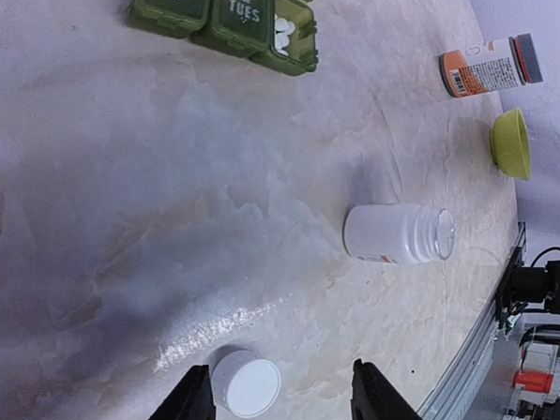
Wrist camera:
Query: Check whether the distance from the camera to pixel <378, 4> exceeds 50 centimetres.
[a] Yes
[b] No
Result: [b]
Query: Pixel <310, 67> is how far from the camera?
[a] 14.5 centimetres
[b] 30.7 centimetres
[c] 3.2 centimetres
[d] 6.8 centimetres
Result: [a]
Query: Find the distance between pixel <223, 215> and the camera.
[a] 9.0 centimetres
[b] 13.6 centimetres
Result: [b]
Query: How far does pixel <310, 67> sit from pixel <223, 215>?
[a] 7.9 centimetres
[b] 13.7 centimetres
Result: [a]
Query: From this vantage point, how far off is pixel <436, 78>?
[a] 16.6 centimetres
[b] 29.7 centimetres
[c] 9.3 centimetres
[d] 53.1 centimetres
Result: [b]
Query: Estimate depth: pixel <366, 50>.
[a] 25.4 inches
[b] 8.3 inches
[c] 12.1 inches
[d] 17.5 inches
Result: [b]
